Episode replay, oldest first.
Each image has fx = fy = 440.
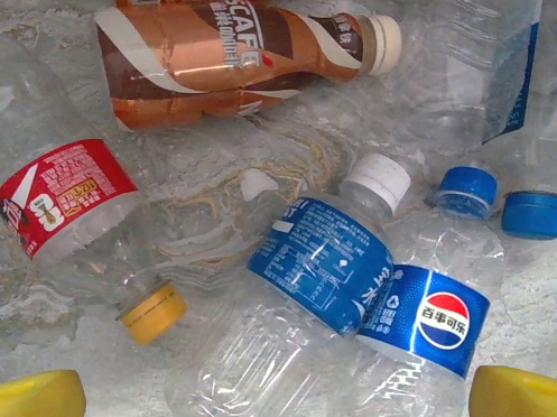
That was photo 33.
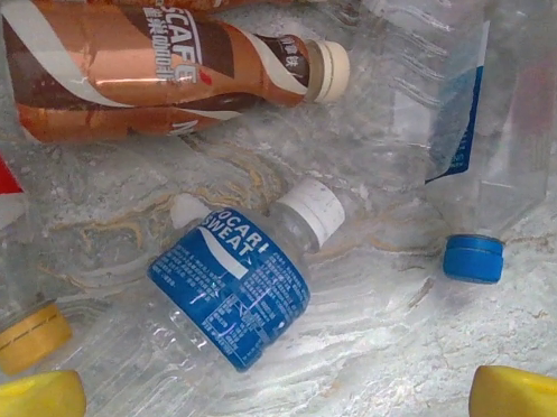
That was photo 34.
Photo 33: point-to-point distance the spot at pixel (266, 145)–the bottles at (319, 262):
9.6 cm
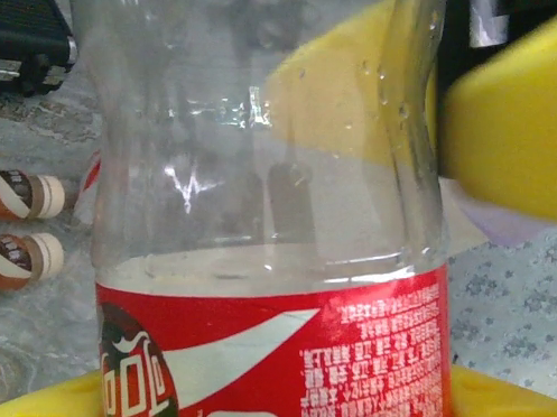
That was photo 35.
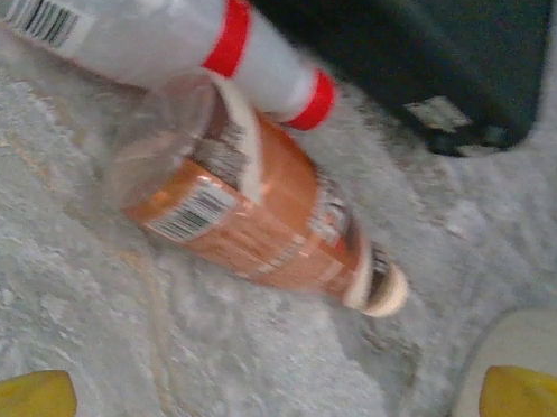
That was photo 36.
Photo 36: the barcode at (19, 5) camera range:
12.4 cm
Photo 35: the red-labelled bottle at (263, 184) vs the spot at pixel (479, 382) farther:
the spot at pixel (479, 382)
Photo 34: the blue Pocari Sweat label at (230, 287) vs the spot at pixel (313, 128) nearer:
the blue Pocari Sweat label at (230, 287)
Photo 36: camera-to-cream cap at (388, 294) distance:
22.8 cm
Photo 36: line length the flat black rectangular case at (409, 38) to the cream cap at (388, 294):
12.4 cm
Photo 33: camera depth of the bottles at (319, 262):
19.7 cm
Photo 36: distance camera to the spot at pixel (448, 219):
32.3 cm
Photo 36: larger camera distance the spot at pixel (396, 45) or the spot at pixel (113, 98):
the spot at pixel (396, 45)
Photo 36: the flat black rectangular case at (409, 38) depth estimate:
20.5 cm
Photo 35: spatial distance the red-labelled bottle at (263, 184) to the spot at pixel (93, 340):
30.8 cm
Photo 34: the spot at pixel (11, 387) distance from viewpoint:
8.0 cm
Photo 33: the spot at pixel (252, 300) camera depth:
21.7 cm
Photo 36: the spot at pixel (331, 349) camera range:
24.6 cm
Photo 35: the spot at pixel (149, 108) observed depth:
6.2 cm
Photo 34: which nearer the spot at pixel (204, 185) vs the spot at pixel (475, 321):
the spot at pixel (204, 185)
